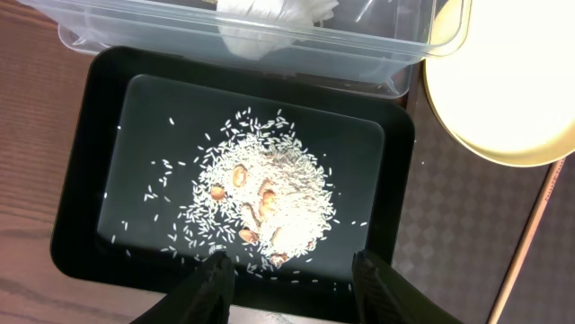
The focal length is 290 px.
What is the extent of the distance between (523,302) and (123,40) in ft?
1.446

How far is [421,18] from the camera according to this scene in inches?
10.49

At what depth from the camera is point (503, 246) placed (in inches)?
11.25

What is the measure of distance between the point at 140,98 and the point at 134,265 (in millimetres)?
151

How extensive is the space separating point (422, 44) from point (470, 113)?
14.3cm

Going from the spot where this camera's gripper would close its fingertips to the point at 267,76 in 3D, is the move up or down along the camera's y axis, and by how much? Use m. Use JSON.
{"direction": "up", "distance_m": 0.105}

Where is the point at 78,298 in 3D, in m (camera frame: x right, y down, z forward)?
(-0.193, 0.124, 0.263)

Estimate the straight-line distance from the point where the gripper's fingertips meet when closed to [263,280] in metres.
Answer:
0.192

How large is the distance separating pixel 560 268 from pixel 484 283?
0.079 meters

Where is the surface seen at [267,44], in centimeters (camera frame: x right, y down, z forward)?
(-1.7, -8.6, 21.4)

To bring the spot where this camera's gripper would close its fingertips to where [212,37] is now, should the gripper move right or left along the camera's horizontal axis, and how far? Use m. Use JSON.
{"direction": "left", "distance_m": 0.055}

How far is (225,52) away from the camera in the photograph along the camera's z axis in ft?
0.796

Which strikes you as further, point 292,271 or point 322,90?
point 292,271

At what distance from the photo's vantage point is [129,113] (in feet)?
0.875

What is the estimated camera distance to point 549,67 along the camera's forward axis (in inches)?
11.40

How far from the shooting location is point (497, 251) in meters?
0.285

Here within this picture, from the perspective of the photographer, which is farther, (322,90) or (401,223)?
(401,223)

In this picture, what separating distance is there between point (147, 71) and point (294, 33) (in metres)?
0.153

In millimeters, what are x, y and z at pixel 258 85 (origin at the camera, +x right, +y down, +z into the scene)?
(-28, -67, 258)

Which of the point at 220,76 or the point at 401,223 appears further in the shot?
the point at 401,223

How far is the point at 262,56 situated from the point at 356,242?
7.45 inches

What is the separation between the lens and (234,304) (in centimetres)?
23.5

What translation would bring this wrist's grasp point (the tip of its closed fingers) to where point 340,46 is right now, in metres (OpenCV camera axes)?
(0.033, -0.108, 0.092)

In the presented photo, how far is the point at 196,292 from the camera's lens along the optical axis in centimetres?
6.5

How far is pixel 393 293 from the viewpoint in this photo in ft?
0.209
